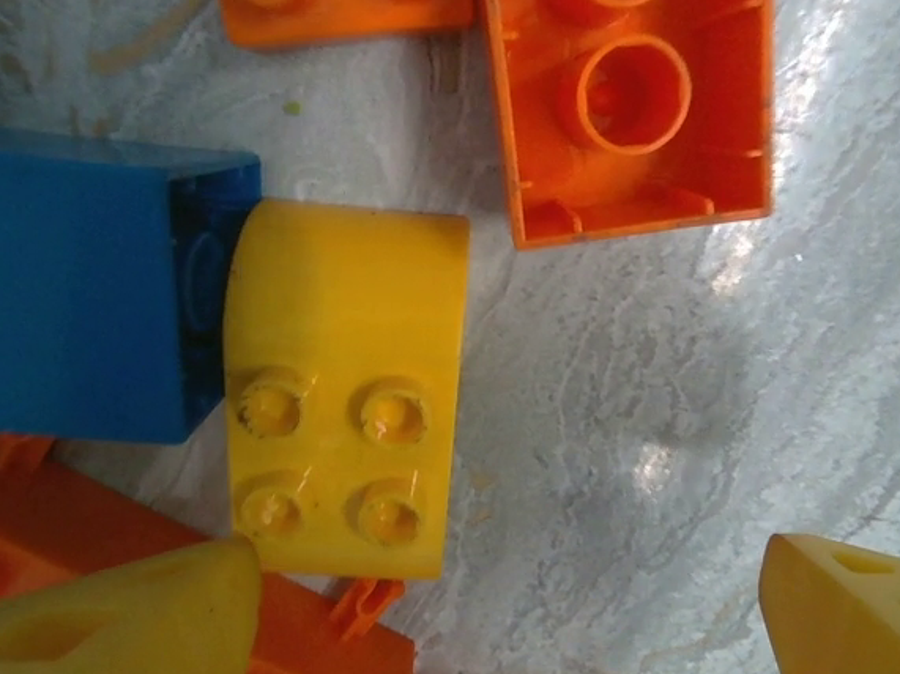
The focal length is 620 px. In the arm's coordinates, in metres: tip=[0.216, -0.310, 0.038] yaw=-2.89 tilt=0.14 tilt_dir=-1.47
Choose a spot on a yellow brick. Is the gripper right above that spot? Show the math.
Yellow brick: pixel (347, 411)
Where the gripper would land: (505, 497)
Gap right in the picture: about -0.022 m
Gap up in the picture: about 0.027 m
Picture right, in the arm's axes = (cos(yaw), sin(yaw)) = (cos(-2.89), sin(-2.89)) = (-0.969, -0.249)
Picture up, in the arm's axes = (-sin(yaw), cos(yaw)) = (0.249, -0.969)
Move = gap right * picture right + gap up * picture up = -0.022 * (-0.969, -0.249) + 0.027 * (0.249, -0.969) = (0.028, -0.021) m
Target = tip + move = (0.216, -0.310) + (0.028, -0.021) = (0.244, -0.331) m
Length of the move = sqrt(0.028^2 + (-0.021)^2) = 0.035 m
Lined up (within 0.02 m)? 0.035 >= 0.02, so no
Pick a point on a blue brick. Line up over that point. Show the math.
Blue brick: pixel (90, 285)
Where the gripper would land: (505, 497)
Gap right in the picture: about -0.045 m
Gap up in the picture: about 0.048 m
Picture right, in the arm's axes = (cos(yaw), sin(yaw)) = (cos(-2.89), sin(-2.89)) = (-0.969, -0.249)
Picture up, in the arm's axes = (-sin(yaw), cos(yaw)) = (0.249, -0.969)
Move = gap right * picture right + gap up * picture up = -0.045 * (-0.969, -0.249) + 0.048 * (0.249, -0.969) = (0.056, -0.035) m
Target = tip + move = (0.216, -0.310) + (0.056, -0.035) = (0.272, -0.345) m
Length of the move = sqrt(0.056^2 + (-0.035)^2) = 0.066 m
Lined up before the move (within 0.02 m)? 0.066 >= 0.02, so no
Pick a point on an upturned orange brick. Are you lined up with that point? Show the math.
Upturned orange brick: pixel (626, 95)
Where the gripper would land: (505, 497)
Gap right in the picture: about 0.016 m
Gap up in the picture: about 0.068 m
Picture right, in the arm's axes = (cos(yaw), sin(yaw)) = (cos(-2.89), sin(-2.89)) = (-0.969, -0.249)
Picture up, in the arm's axes = (-sin(yaw), cos(yaw)) = (0.249, -0.969)
Move = gap right * picture right + gap up * picture up = 0.016 * (-0.969, -0.249) + 0.068 * (0.249, -0.969) = (0.001, -0.070) m
Target = tip + move = (0.216, -0.310) + (0.001, -0.070) = (0.217, -0.380) m
Length of the move = sqrt(0.001^2 + (-0.070)^2) = 0.070 m
Lined up (within 0.02 m)? 0.070 >= 0.02, so no
